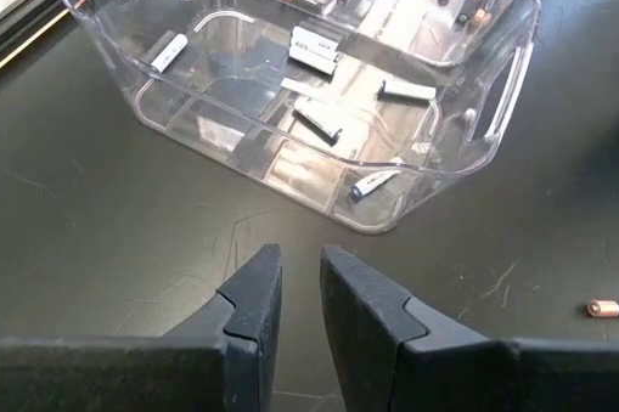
1. Suppose a gust pushed the dark copper-tipped battery at 602,308 rightward in the camera's view. Would that bring it nearer to the white battery at 397,88 side to side?
no
2. Sweeping your eyes across this photo in one direction, from which side, left or right, should you start so that the silvery-white battery at 307,107 is seen before the dark copper-tipped battery at 602,308?
left
